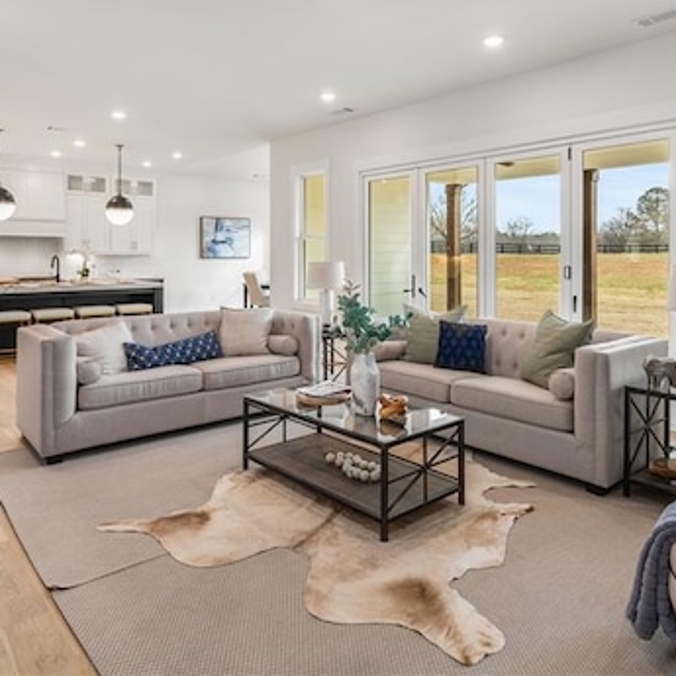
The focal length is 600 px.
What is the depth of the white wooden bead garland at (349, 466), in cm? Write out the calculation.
Edges: (324, 457), (380, 476)
True size ≈ 30.5 cm
Size in pixels = √((380 − 324)² + (476 − 457)²) = 59 px
Distance from the camera = focal length × true size / size in pixels = 600 × 30.5 / 59 = 310.2 cm
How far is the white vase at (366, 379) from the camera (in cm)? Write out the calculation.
Edges: (365, 351), (365, 416)
True size ≈ 34.6 cm
Size in pixels = 416 − 351 = 65 px
Distance from the camera = focal length × true size / size in pixels = 600 × 34.6 / 65 = 319.4 cm
